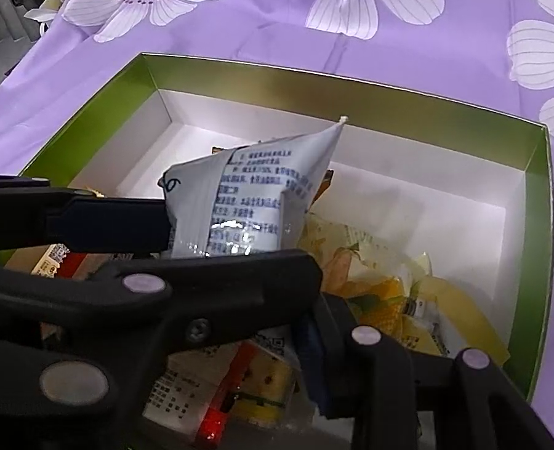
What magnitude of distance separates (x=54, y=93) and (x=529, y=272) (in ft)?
1.426

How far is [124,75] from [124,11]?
0.909ft

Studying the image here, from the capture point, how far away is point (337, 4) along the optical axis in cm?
35.4

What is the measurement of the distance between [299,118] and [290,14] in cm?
24.8

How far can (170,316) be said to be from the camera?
59 mm

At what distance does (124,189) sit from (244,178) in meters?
0.185

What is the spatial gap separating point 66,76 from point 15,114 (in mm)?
75

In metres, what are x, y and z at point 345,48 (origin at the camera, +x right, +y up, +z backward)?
(0.068, 0.163, -0.325)

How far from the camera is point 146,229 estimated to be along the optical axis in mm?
115

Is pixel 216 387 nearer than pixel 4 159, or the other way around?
pixel 216 387

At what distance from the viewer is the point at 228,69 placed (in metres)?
0.215

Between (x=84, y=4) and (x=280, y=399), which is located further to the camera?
(x=84, y=4)

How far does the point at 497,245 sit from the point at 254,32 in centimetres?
30.7

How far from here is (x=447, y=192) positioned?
21.9cm

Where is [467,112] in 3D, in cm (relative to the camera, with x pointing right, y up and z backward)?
(9.8, 5.2, -16.8)

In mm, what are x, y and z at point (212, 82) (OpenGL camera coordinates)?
(-41, 92, -231)

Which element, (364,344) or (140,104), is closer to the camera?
(364,344)

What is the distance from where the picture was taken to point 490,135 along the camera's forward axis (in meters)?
0.172

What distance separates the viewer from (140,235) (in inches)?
4.52

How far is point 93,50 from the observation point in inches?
14.86

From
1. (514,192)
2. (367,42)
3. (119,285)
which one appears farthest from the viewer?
(367,42)

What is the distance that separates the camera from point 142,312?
54 mm

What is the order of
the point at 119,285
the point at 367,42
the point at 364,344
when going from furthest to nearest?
the point at 367,42 > the point at 364,344 > the point at 119,285
